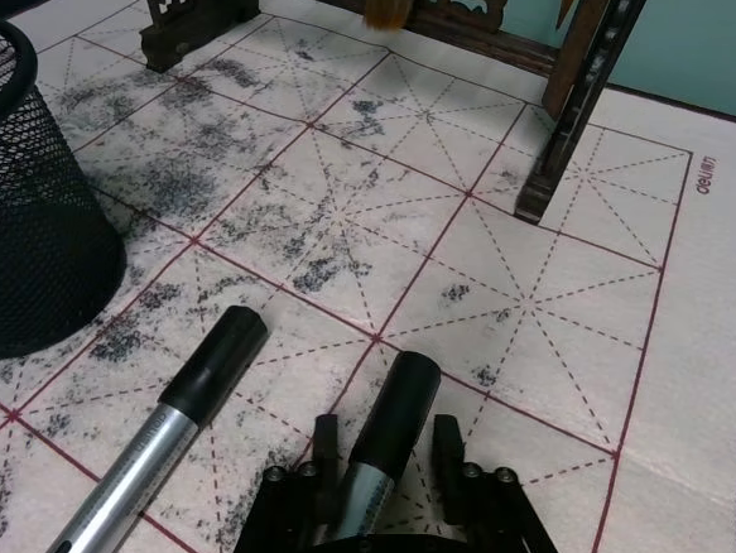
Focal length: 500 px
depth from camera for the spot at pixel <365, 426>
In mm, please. Approximately 175 mm.
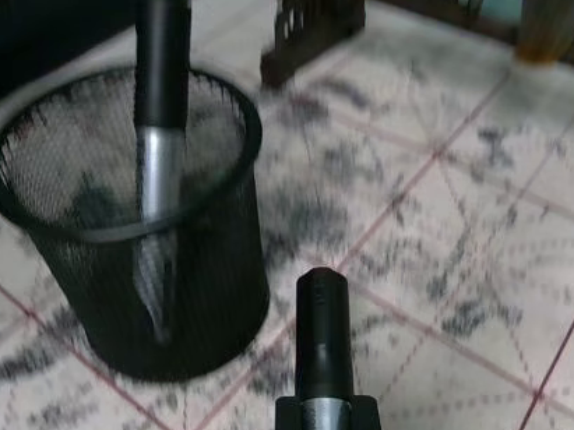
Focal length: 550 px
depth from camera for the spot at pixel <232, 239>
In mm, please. Approximately 186 mm.
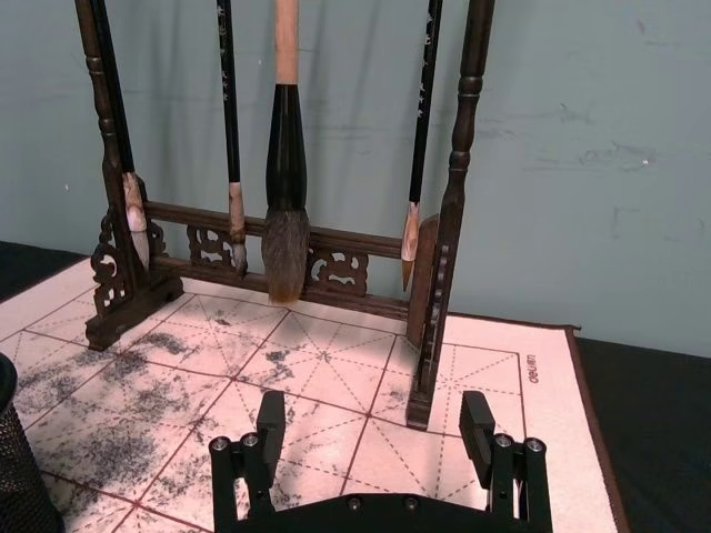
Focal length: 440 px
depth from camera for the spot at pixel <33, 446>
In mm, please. Approximately 258 mm.
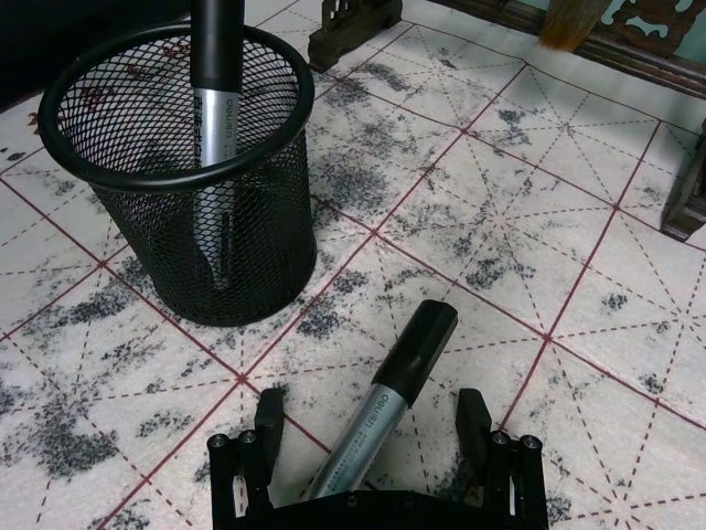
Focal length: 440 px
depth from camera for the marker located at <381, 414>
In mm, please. Approximately 169 mm.
